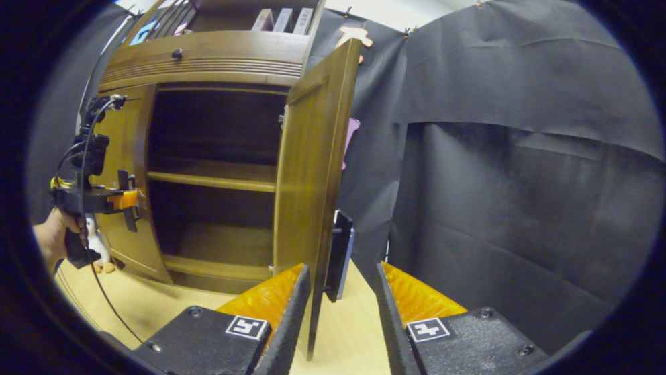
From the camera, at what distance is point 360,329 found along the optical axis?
464 millimetres

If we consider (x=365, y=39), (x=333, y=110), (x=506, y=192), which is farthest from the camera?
(x=365, y=39)

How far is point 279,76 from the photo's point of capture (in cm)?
36.4

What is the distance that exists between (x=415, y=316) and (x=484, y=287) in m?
0.657

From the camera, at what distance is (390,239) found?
1.172 m

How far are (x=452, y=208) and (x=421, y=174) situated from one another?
0.827 ft

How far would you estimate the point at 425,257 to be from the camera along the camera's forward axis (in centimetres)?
75.7

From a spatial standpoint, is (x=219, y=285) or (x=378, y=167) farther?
(x=378, y=167)

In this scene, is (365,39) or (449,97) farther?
(365,39)

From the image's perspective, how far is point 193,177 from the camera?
0.406 metres

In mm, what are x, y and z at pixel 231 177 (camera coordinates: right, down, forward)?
(-237, -24, 465)

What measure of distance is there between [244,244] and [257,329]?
0.704 meters

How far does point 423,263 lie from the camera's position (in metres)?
0.762

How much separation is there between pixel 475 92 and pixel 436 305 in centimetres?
75.6

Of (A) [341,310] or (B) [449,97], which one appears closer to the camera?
(A) [341,310]

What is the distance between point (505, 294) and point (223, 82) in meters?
0.932

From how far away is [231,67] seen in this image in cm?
33.3

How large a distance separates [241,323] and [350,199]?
3.651 feet

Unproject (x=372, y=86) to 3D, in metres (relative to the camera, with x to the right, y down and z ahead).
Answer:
(0.206, -0.617, 1.029)

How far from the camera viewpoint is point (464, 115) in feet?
1.963

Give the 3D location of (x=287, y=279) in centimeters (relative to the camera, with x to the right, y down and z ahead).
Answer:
(-2.9, 6.5, 12.1)

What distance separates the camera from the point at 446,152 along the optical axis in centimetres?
70.5

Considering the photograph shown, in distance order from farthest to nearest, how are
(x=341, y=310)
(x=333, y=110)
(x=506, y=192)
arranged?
(x=341, y=310), (x=506, y=192), (x=333, y=110)
